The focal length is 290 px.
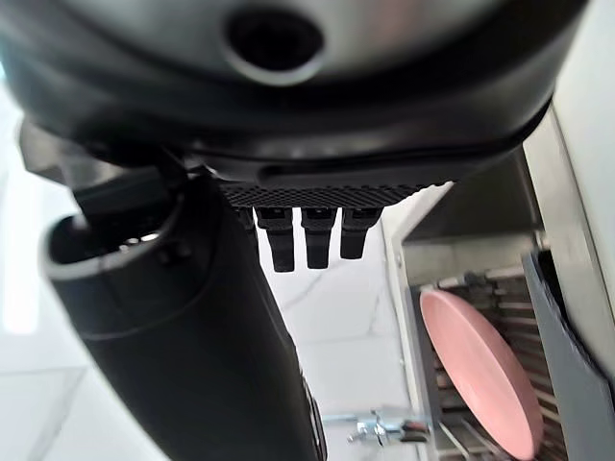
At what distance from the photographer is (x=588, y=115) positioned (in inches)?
5.30

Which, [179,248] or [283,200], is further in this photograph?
[283,200]

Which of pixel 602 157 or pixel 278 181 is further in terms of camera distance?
pixel 602 157

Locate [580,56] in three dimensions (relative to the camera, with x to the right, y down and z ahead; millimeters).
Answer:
(127, -86, 131)

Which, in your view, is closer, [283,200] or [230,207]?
[230,207]

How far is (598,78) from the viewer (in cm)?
12.6

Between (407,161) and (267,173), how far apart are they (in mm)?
29

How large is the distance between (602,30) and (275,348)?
183mm

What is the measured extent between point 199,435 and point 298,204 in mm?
66

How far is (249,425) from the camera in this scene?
6.4cm

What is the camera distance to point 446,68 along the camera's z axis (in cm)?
4.5

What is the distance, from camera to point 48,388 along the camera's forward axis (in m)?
0.550

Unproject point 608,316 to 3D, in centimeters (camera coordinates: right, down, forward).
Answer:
(15.3, 3.8, 14.5)

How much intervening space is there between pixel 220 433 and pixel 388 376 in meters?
0.561

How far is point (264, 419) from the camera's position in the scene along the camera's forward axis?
67 millimetres

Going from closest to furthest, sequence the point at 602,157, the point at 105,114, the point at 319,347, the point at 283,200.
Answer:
the point at 105,114 → the point at 283,200 → the point at 602,157 → the point at 319,347

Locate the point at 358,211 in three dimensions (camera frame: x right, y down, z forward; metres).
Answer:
(0.025, -0.015, 0.140)

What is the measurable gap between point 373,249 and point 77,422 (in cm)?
65.1

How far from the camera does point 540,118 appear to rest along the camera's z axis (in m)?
0.060

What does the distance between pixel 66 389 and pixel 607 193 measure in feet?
2.574

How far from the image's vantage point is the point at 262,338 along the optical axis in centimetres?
6.4

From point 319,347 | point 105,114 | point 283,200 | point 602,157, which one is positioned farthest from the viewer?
point 319,347

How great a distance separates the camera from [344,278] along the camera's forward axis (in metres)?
0.587
